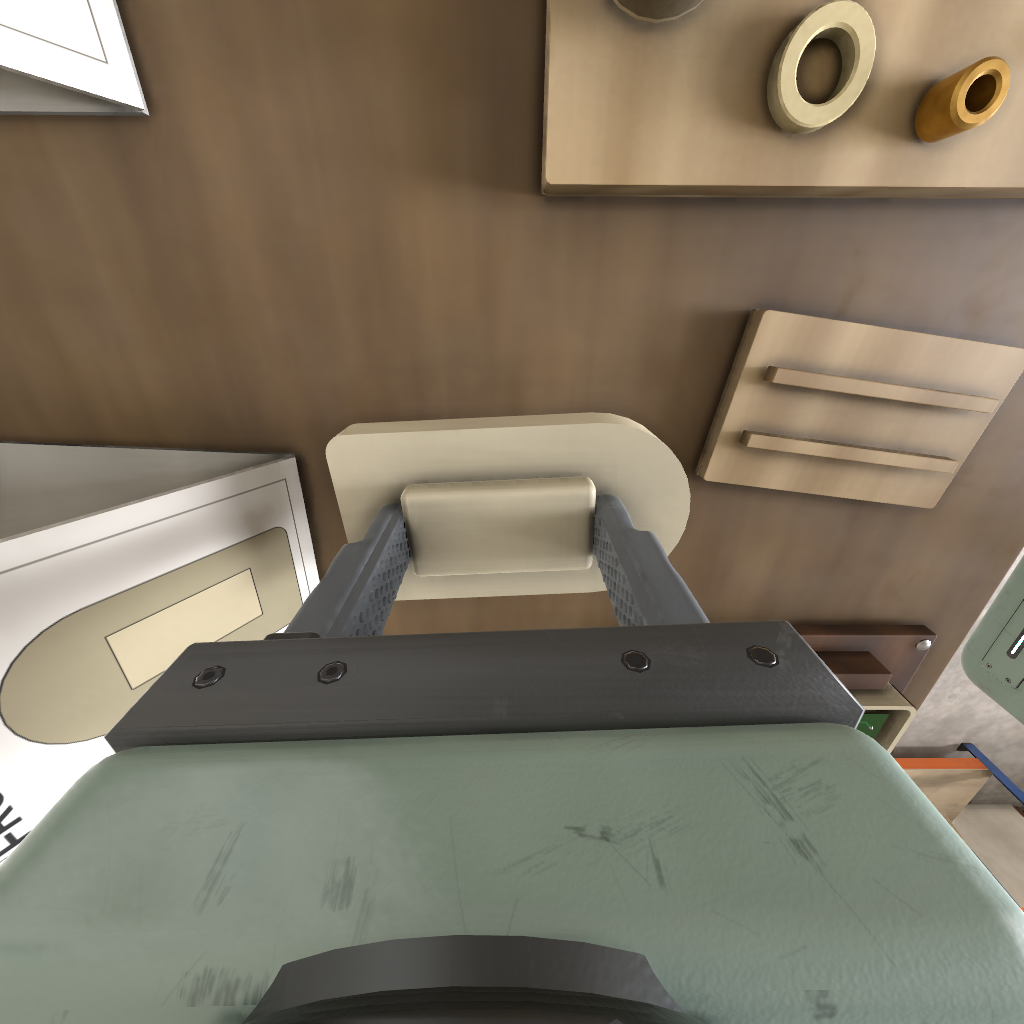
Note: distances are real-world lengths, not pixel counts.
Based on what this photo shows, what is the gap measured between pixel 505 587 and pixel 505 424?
70 mm

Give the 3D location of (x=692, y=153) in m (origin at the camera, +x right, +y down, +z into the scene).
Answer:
(0.060, -0.120, 0.139)

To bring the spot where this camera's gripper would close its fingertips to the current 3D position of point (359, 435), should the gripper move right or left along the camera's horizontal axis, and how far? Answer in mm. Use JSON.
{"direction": "left", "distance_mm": 50}

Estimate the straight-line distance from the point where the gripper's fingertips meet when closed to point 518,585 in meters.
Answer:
0.032

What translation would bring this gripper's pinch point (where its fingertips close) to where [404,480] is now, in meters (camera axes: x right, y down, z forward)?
(-0.036, -0.016, -0.008)

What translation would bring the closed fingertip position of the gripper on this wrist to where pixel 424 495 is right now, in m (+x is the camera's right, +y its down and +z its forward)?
(-0.026, -0.010, -0.017)

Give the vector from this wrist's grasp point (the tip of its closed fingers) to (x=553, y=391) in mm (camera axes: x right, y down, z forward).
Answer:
(23, -59, 27)

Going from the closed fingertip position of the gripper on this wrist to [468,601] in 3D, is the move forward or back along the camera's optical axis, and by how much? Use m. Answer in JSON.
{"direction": "forward", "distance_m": 0.081}

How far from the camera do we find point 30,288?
17.2 cm

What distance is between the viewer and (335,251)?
16.6 cm

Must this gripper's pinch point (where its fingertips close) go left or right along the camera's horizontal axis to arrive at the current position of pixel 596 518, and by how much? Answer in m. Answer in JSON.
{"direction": "right", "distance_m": 0.035}

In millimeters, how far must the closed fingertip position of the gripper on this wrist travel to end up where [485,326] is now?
85

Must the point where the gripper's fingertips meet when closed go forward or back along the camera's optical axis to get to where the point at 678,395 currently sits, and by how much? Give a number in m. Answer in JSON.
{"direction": "forward", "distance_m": 0.029}

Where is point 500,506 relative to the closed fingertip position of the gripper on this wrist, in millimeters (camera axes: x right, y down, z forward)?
(0, -6, -16)

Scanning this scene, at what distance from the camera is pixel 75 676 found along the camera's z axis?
0.483ft

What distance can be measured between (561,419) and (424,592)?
92 millimetres

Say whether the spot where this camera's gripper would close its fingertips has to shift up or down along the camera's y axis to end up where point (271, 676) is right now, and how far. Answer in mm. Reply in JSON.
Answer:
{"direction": "down", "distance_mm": 24}

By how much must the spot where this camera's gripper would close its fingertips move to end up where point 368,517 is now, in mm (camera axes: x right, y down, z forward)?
(-52, -2, -1)

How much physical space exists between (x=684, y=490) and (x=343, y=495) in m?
0.130

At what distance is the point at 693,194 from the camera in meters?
0.155
